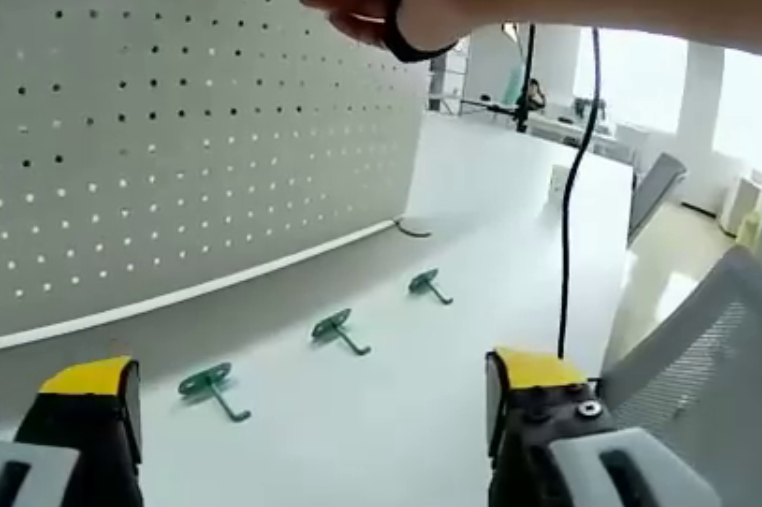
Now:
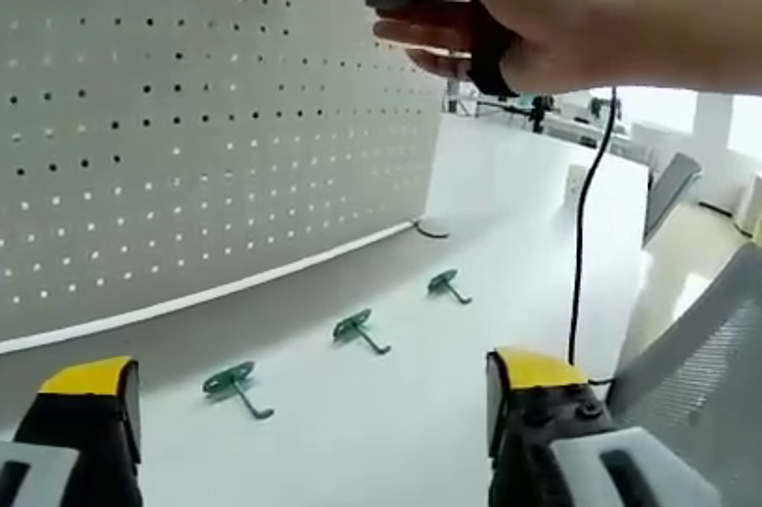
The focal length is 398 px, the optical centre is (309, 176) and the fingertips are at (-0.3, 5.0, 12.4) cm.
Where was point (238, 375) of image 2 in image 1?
[215, 377]
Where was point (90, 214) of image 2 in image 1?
[64, 211]
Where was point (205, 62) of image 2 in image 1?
[181, 56]
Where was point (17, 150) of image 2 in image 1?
out of view
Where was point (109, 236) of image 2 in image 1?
[84, 234]
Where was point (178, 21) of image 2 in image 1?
[155, 14]
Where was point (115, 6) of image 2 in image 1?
out of view
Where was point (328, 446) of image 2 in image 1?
[309, 449]
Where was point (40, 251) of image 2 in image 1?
[14, 249]
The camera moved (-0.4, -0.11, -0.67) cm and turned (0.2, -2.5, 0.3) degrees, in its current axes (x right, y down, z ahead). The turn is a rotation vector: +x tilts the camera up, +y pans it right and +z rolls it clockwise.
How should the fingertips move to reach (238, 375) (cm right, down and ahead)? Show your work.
Match in image 1: (215, 377)
Lens distortion: too large to triangulate
Depth: about 26.8 cm
Right of the camera: about -5.3 cm
Down from the camera: about 15.0 cm
From the fingertips = (right, down, depth) - fingertips = (-5.3, 15.0, 26.8) - (-0.3, 5.0, 12.4) = (-5.0, 10.0, 14.4) cm
Is that point where the fingertips would close? no
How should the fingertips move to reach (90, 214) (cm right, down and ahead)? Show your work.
Match in image 1: (64, 211)
Lens distortion: too large to triangulate
Depth: about 27.4 cm
Right of the camera: about -17.0 cm
Down from the camera: about 3.0 cm
From the fingertips = (right, down, depth) - fingertips = (-17.0, 3.0, 27.4) - (-0.3, 5.0, 12.4) = (-16.7, -2.0, 15.0) cm
Is that point where the fingertips would close? no
